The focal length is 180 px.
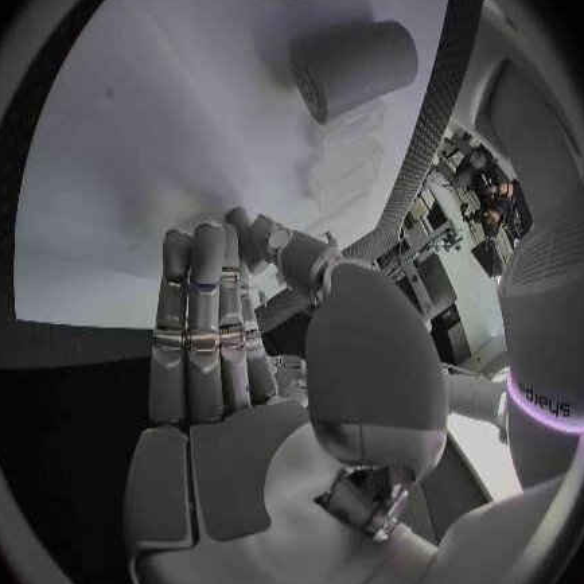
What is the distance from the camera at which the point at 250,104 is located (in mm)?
75

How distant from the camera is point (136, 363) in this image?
0.278m

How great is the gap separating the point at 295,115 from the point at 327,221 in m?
0.141

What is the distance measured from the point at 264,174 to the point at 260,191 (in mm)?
14

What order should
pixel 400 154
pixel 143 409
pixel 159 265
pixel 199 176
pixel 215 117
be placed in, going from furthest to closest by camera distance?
pixel 143 409
pixel 400 154
pixel 159 265
pixel 199 176
pixel 215 117

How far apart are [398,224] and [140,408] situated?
721 mm

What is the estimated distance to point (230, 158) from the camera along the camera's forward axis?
9.5 cm

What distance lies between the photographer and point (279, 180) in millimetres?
134

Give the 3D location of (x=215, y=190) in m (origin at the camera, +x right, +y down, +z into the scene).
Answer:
(-0.050, -0.054, 0.107)

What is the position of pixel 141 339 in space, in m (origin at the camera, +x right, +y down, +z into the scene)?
(-0.237, 0.060, 0.223)

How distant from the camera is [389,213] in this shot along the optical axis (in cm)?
33.7

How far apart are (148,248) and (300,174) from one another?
0.415ft

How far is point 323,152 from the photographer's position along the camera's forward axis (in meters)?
0.129

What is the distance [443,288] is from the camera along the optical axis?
43.30 inches

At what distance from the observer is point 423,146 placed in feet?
0.598

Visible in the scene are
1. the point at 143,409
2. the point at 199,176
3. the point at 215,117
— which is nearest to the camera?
the point at 215,117

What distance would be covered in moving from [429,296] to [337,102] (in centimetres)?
146.5

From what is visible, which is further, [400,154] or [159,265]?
[400,154]

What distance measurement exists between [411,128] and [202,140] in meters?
0.201

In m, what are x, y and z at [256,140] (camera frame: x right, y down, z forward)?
(-0.021, -0.074, 0.095)

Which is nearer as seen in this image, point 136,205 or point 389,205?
point 136,205

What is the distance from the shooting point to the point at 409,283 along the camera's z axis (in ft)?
3.998
